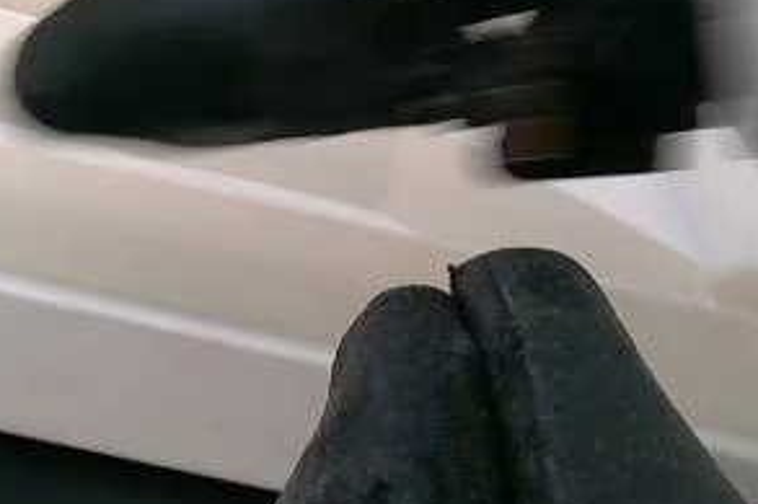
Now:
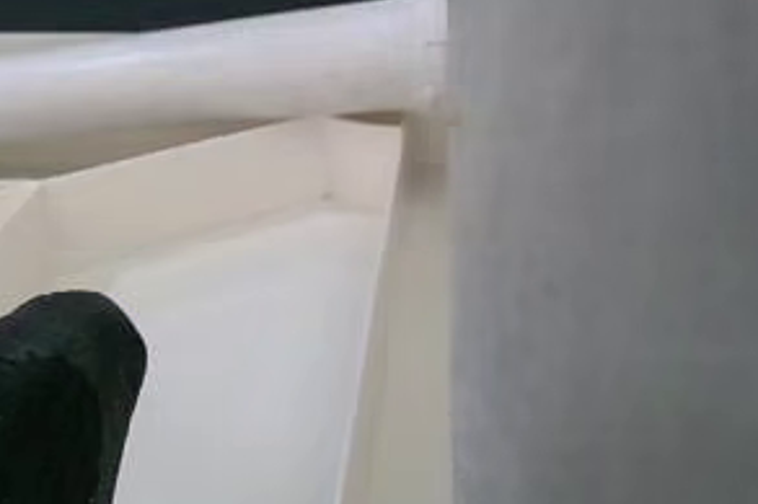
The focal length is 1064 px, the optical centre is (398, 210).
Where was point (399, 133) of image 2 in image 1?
hidden
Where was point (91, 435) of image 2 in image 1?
on the gripper
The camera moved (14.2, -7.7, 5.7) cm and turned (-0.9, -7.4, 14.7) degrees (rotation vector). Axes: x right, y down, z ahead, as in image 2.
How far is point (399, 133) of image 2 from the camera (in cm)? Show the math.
In image 1: hidden, so can't triangulate
Depth ≈ 33.5 cm
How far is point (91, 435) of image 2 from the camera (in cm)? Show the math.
In image 1: it moves with the camera, so can't triangulate
Depth ≈ 8.5 cm
